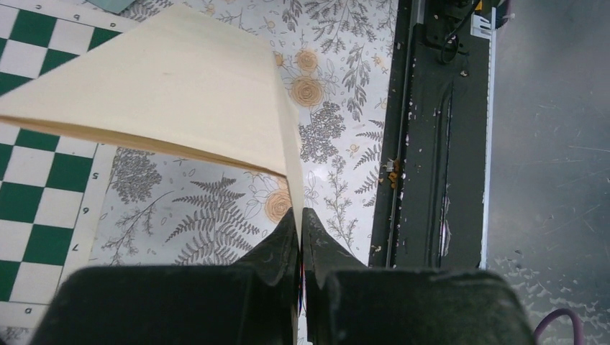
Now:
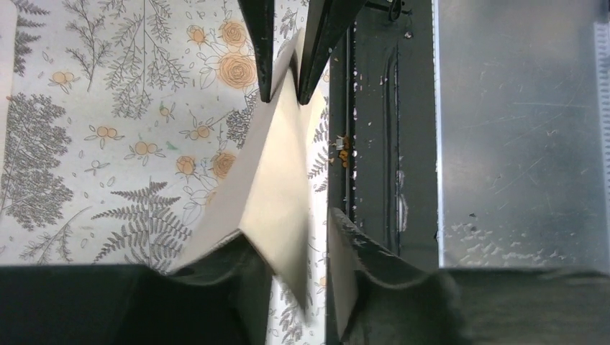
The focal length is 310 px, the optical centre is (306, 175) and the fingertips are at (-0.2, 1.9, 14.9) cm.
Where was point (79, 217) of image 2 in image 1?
[163, 198]
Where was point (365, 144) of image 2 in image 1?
[414, 168]
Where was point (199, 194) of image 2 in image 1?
[261, 193]
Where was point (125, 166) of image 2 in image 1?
[205, 161]
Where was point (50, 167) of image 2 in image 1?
[149, 154]
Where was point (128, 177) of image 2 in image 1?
[205, 170]
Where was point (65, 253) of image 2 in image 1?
[148, 226]
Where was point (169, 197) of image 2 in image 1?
[236, 192]
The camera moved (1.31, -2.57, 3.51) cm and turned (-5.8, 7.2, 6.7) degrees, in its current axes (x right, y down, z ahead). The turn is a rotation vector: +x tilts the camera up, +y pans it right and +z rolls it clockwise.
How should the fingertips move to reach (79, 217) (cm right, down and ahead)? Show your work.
Same point in image 1: (163, 198)
Lens distortion: small
Corrected for the turn = (163, 198) rotated by (5.8, -7.2, -6.7) degrees = (116, 187)
Parallax in x = 116 − 79 = 37 px
Pixels from centre = 116 − 306 = -190 px
Depth = (focal length × move right − pixels from centre × move ahead) / parallax = (310 × 1.31 − (-190) × 3.51) / 37 = (406.1 − (-666.9)) / 37 = 1073 / 37 = 29.0 cm
Right of the camera ≈ -21.5 cm
Down from the camera ≈ 3.9 cm
Offset = (right, down, depth) − fingertips = (-21.5, 3.9, 29.0) − (-0.2, 1.9, 14.9) = (-21.3, 2.0, 14.1) cm
If I closed now, would that point be between the fingertips? no
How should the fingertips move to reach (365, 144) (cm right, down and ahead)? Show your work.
Same point in image 1: (414, 168)
Lens distortion: small
Corrected for the turn = (414, 168) rotated by (5.8, -7.2, -6.7) degrees = (369, 127)
Parallax in y = 127 − 144 = -17 px
Pixels from centre = 127 − 175 = -48 px
Depth = (focal length × move down − pixels from centre × move ahead) / parallax = (310 × (-2.57) − (-48) × 3.51) / (-17) = (-796.7 − (-168.48)) / (-17) = -628.22 / (-17) = 37.0 cm
Right of the camera = (x − centre x) × depth / focal length = (365 − 306) × 37.0 / 310 = 7.0 cm
Down from the camera = (y − centre y) × depth / focal length = (144 − 175) × 37.0 / 310 = -3.7 cm
Offset = (right, down, depth) − fingertips = (7.0, -3.7, 37.0) − (-0.2, 1.9, 14.9) = (7.2, -5.6, 22.1) cm
If I closed now, would that point be between the fingertips? no
